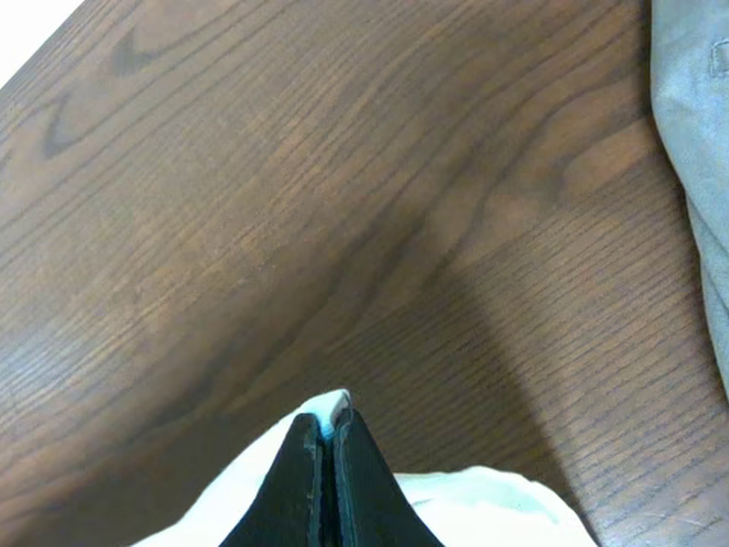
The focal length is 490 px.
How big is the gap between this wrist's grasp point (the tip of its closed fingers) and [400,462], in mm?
171

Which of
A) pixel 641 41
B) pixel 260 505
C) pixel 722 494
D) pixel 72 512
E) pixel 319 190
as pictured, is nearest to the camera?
pixel 260 505

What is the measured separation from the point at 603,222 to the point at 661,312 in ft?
0.150

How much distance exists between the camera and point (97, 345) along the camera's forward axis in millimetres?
329

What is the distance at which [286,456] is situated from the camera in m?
0.073

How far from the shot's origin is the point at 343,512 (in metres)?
0.063

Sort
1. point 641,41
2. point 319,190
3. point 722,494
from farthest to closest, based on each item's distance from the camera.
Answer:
point 319,190 > point 641,41 > point 722,494

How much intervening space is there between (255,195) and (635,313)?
0.689 ft

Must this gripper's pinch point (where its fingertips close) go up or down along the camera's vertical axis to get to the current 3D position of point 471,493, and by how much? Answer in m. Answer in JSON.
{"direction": "down", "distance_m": 0.065}

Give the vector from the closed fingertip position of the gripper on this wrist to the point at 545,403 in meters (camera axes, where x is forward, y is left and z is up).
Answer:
(0.139, -0.091, -0.025)

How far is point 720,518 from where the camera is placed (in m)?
0.208

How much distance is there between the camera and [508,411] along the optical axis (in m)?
0.238

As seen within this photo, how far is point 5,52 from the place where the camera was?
0.378m

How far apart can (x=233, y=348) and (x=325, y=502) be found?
9.09 inches

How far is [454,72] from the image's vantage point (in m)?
0.265

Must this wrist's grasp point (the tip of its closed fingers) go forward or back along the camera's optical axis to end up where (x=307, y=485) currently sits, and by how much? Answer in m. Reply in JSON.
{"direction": "back", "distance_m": 0.029}

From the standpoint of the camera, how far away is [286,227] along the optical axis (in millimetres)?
289

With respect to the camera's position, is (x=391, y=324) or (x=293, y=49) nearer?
(x=391, y=324)

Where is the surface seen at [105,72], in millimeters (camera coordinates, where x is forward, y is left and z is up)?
(356, 197, 153)

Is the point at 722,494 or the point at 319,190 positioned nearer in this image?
the point at 722,494

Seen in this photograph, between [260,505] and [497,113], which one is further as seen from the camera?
[497,113]

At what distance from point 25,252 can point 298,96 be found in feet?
0.834

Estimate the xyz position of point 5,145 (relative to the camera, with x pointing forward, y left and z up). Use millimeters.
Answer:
(389, 303, 109)

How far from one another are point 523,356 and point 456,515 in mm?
78

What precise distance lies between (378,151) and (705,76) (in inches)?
5.73

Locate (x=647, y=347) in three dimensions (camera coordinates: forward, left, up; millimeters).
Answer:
(223, -122, -32)

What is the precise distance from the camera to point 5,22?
35.9 centimetres
